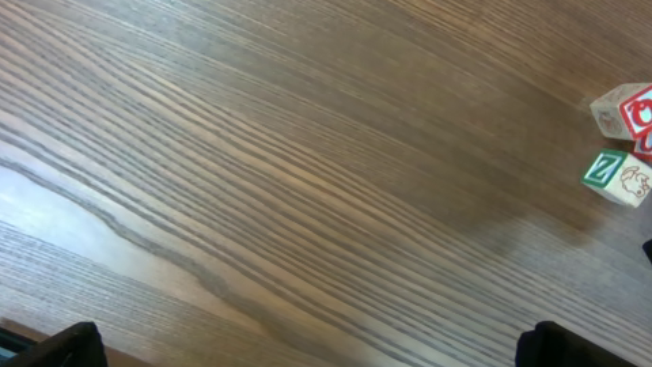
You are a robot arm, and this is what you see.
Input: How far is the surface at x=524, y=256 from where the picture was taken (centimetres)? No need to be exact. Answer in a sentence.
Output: That's 35 centimetres.
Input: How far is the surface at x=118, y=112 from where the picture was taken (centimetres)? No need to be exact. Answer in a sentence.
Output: That's 31 centimetres.
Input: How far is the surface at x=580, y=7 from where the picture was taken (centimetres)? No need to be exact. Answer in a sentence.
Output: That's 32 centimetres.
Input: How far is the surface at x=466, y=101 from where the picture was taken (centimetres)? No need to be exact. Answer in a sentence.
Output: That's 33 centimetres.
